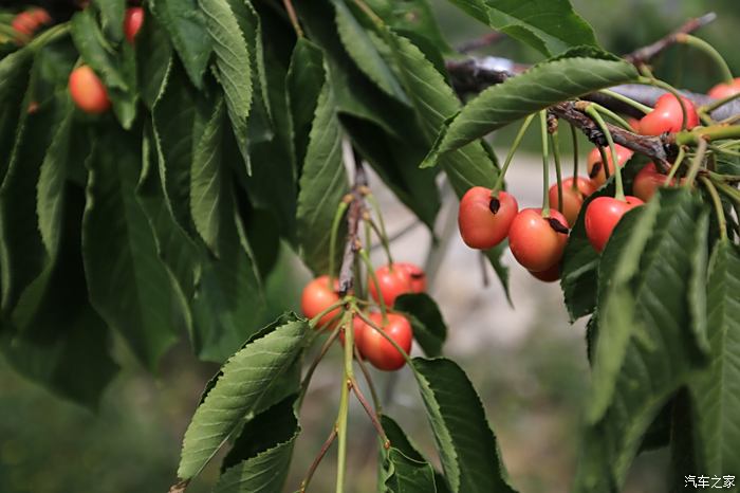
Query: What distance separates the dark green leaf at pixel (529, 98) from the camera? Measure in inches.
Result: It's 14.2 in away.
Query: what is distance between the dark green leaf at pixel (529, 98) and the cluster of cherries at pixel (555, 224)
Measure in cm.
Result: Approximately 5.8 cm.
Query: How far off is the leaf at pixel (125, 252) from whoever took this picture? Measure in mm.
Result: Around 497 mm.
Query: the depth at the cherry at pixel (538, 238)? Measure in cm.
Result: The camera is 39.6 cm from the cherry at pixel (538, 238).
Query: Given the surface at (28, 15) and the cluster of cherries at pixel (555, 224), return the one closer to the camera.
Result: The cluster of cherries at pixel (555, 224) sits closer.
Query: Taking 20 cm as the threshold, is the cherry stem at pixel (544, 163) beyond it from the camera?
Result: yep
